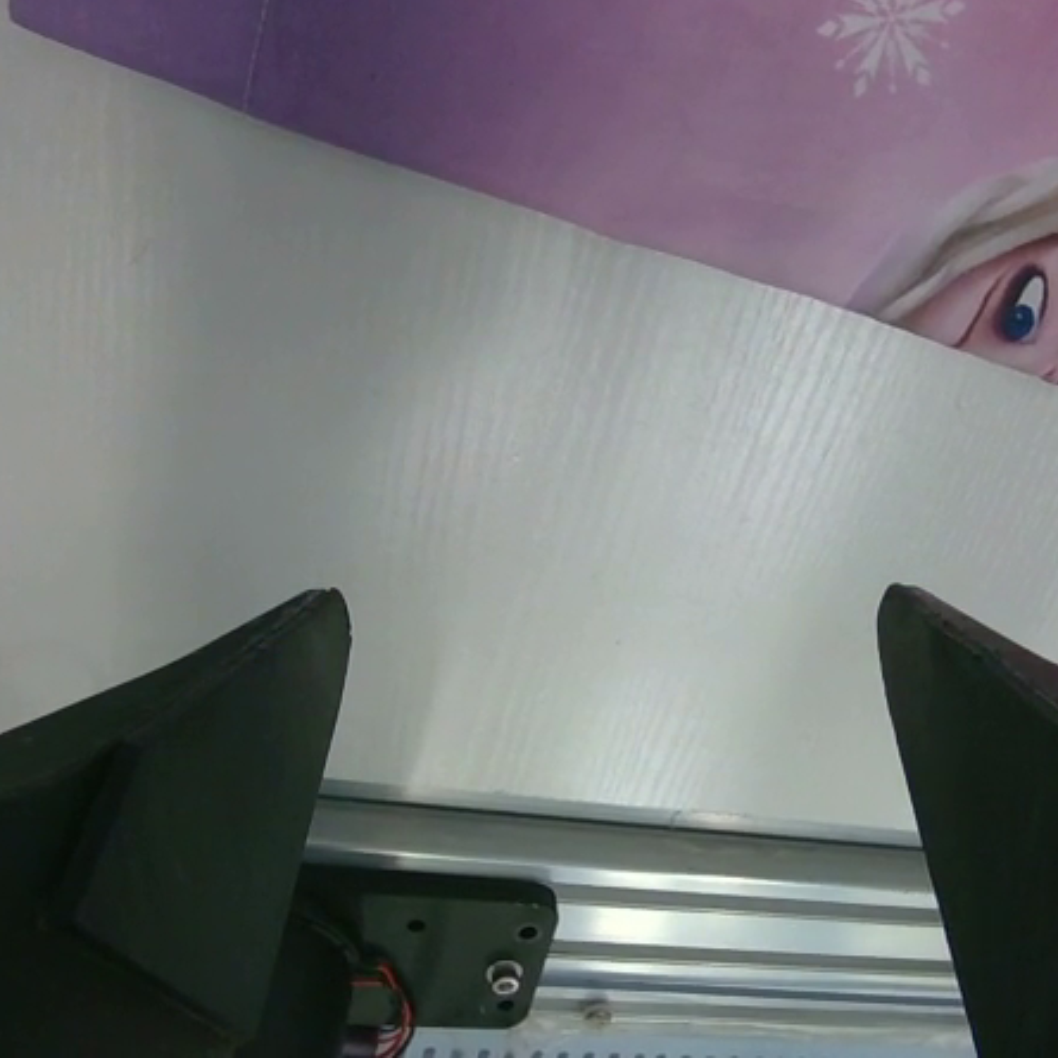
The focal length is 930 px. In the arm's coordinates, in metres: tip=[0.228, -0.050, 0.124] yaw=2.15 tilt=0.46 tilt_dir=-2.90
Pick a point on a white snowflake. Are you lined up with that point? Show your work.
White snowflake: at (885, 24)
Spot straight below the gripper: (547, 390)
Offset right in the image ≈ 0.082 m
Offset up in the image ≈ 0.087 m
Image right, in the arm's axes = (cos(yaw), sin(yaw)) = (cos(2.15), sin(2.15)) = (-0.547, 0.837)
Image up, in the arm's axes = (-sin(yaw), cos(yaw)) = (-0.837, -0.547)
Move = offset right × image right + offset up × image up = 0.082 × (-0.547, 0.837) + 0.087 × (-0.837, -0.547) = (-0.118, 0.021) m
Target = tip + move = (0.228, -0.050) + (-0.118, 0.021) = (0.110, -0.029) m
Distance to move = √((-0.118)² + 0.021²) = 0.120 m
Lined up (within 0.02 m)? 0.120 ≥ 0.02, so no
